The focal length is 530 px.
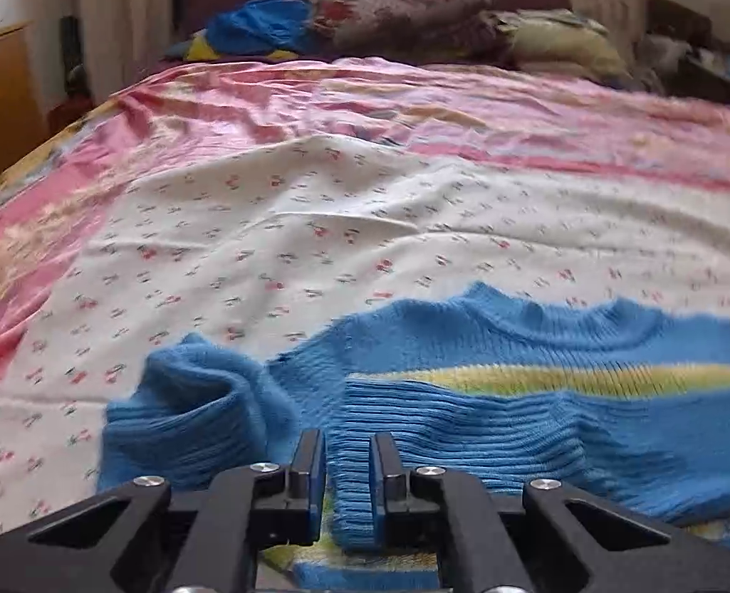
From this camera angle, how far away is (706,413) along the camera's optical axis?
0.275 meters

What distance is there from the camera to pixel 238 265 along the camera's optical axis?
40.3 cm

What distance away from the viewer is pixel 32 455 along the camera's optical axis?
0.266 metres

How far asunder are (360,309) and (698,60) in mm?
2013

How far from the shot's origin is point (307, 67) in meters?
1.110

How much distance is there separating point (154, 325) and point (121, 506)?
304 millimetres

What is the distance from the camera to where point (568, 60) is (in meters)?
1.539

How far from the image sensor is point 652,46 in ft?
5.896

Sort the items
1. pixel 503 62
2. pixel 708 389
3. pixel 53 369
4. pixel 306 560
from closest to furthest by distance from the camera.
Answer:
pixel 306 560 < pixel 708 389 < pixel 53 369 < pixel 503 62

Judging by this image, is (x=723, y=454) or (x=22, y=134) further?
(x=22, y=134)

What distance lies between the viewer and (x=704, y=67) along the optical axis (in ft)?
4.968

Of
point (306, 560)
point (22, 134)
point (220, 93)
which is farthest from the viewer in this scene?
point (22, 134)

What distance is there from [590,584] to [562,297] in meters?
0.378

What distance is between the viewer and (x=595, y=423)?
25.1 centimetres

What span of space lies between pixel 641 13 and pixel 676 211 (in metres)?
1.867

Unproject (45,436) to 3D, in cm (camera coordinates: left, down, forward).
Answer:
(20.0, 8.6, 28.0)

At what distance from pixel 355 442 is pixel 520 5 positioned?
208.5 cm

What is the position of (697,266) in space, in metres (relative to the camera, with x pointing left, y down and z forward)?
(-0.331, -0.033, 0.454)

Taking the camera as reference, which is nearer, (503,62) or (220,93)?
(220,93)

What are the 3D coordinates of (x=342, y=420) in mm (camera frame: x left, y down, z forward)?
(11, 63, 263)

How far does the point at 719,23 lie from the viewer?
1.733 m

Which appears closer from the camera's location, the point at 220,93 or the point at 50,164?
the point at 50,164

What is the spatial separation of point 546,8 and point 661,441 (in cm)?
207.7
